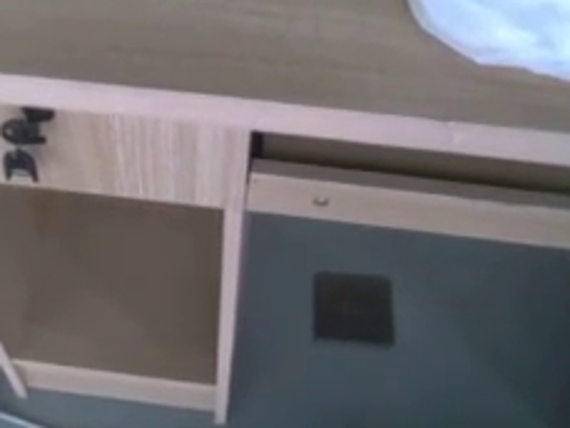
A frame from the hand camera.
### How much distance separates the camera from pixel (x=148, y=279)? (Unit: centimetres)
Depth: 104.6 cm.

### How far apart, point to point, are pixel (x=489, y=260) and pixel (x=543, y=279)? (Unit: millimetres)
Close to 81 mm.

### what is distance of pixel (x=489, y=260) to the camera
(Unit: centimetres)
Somewhere near 127.0 cm.

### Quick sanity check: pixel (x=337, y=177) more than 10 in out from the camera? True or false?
True

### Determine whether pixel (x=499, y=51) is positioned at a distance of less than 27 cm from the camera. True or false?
False

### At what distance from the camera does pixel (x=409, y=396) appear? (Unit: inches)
44.8 in or so.

